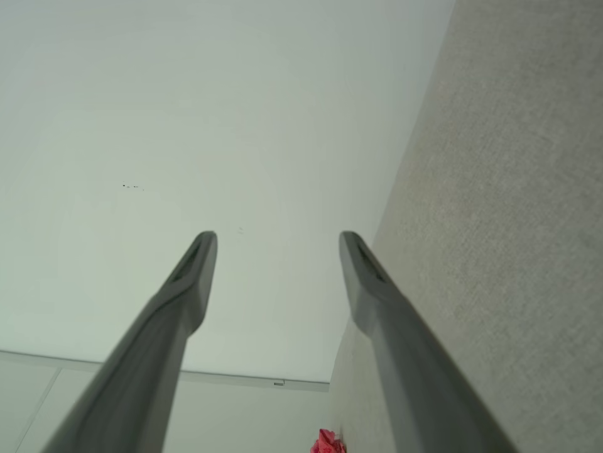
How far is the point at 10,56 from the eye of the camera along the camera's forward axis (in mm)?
503

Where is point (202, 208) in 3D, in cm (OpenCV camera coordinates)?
(-23.0, -4.2, 69.4)

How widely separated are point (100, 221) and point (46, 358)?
68.0cm

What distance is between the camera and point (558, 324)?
0.17 metres

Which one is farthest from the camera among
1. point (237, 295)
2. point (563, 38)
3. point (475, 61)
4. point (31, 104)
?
point (237, 295)

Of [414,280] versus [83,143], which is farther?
[83,143]

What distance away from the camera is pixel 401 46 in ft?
1.67

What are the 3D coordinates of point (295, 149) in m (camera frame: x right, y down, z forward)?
(-0.013, -0.154, 0.612)

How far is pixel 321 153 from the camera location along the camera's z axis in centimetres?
61.6

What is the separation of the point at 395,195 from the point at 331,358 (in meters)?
0.78

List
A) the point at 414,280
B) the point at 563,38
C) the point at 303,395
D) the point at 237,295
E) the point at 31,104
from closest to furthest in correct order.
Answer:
the point at 563,38
the point at 414,280
the point at 31,104
the point at 237,295
the point at 303,395

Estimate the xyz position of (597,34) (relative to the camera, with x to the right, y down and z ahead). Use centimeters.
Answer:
(15.4, -10.0, 16.0)

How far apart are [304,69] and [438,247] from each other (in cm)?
39.3

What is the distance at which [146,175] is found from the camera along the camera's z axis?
647 mm

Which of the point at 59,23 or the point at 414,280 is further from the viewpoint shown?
the point at 59,23

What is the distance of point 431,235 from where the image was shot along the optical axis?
12.14 inches

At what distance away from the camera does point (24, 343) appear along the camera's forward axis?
40.23 inches

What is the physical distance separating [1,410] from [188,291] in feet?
4.04

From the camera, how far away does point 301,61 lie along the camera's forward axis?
522 millimetres

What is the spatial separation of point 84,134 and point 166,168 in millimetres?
180

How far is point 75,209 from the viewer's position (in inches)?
27.36

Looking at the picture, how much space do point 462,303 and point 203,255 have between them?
0.750ft

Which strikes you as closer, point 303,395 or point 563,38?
point 563,38
